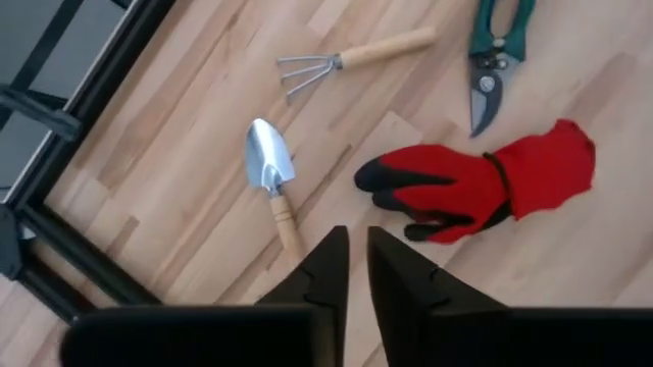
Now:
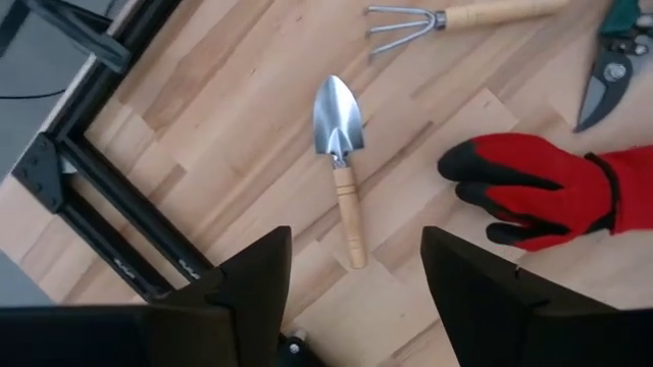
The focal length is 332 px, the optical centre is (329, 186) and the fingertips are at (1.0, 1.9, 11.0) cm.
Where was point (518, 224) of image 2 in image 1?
[436, 223]
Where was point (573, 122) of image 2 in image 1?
[469, 129]
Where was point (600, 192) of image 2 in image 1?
[492, 182]
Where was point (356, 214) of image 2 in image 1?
[295, 238]
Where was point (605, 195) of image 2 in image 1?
[497, 184]
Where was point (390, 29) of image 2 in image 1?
[297, 74]
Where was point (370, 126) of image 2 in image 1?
[298, 157]
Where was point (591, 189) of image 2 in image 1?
[484, 180]
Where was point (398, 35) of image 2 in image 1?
[306, 78]
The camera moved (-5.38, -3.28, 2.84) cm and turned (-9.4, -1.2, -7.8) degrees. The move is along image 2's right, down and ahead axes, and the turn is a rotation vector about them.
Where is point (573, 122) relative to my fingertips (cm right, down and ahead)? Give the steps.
In image 1: (469, 129)
Lens distortion: small
With the camera's turn undone = (469, 129) rotated by (9.4, 1.2, 7.8) degrees = (493, 92)
Shift in x = 493 − 573 = -80 px
Pixels from centre = 493 − 329 = 164 px
Depth = (focal length × move right − pixels from centre × move ahead) / shift = (332 × (-5.38) − 164 × 2.84) / (-80) = (-1786.16 − 465.76) / (-80) = -2251.92 / (-80) = 28.1 cm
Right of the camera ≈ 21.0 cm
Down from the camera ≈ -5.5 cm
From the fingertips = (right, down, depth) − fingertips = (21.0, -5.5, 28.1) − (1.0, 1.9, 11.0) = (20.0, -7.4, 17.1) cm
Would closing now pinch that exact spot? no
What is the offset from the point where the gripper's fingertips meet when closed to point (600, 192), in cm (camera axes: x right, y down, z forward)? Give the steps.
In image 1: (492, 182)
Lens distortion: small
With the camera's turn undone = (492, 182) rotated by (9.4, 1.2, 7.8) degrees = (505, 150)
Shift in x = 505 − 600 = -95 px
Pixels from centre = 505 − 329 = 176 px
Depth = (focal length × move right − pixels from centre × move ahead) / shift = (332 × (-5.38) − 176 × 2.84) / (-95) = (-1786.16 − 499.84) / (-95) = -2286 / (-95) = 24.1 cm
Right of the camera ≈ 20.0 cm
Down from the camera ≈ 0.4 cm
From the fingertips = (right, down, depth) − fingertips = (20.0, 0.4, 24.1) − (1.0, 1.9, 11.0) = (19.0, -1.5, 13.1) cm
Would closing now pinch that exact spot? no
